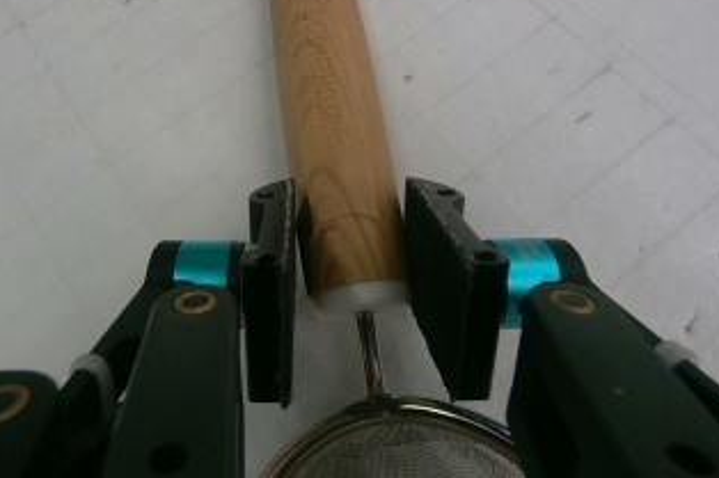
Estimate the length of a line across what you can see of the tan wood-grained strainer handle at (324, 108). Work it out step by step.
True span ≈ 1.9 cm
Edges: (283, 115), (378, 100)
Span in pixels = √((378 - 283)² + (115 - 100)²) = 96 px
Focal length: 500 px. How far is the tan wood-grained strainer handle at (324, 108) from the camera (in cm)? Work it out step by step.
Depth = focal length × true span / span in pixels = 500 × 1.9 / 96 = 9.9 cm
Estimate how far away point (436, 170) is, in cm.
12.1
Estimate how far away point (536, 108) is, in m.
0.125
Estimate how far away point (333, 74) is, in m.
0.099
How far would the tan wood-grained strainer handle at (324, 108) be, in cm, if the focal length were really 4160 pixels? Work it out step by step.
Depth = focal length × true span / span in pixels = 4160 × 1.9 / 96 = 82.3 cm
